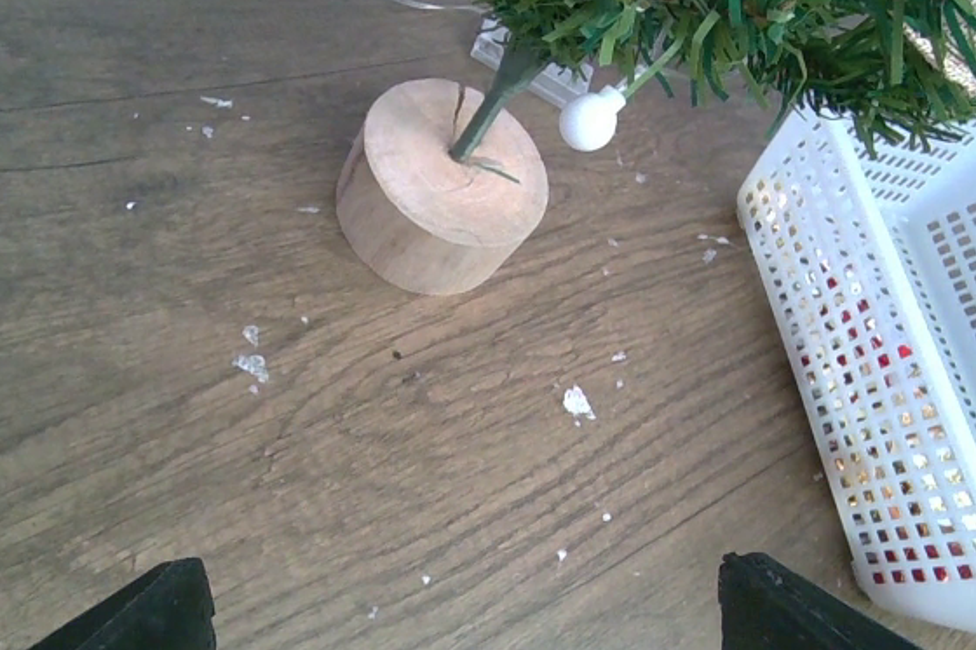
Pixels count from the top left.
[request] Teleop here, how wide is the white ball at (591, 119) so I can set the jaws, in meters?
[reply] The white ball at (591, 119): about 0.018 meters.
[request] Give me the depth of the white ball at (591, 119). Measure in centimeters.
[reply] Roughly 18.3 centimeters.
